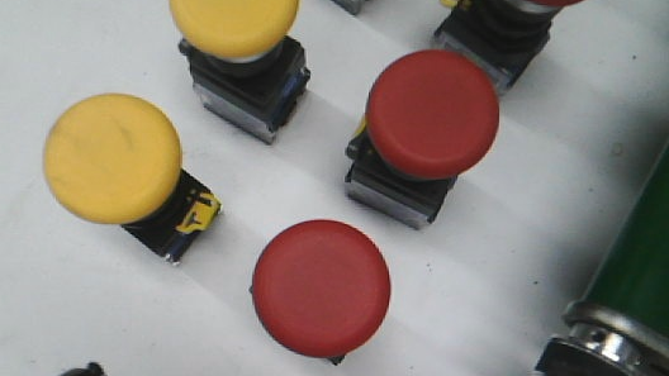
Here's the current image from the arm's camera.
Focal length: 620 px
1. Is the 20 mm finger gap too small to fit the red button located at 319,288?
Yes
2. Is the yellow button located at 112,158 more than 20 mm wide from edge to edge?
Yes
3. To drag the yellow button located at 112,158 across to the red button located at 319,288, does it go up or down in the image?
Down
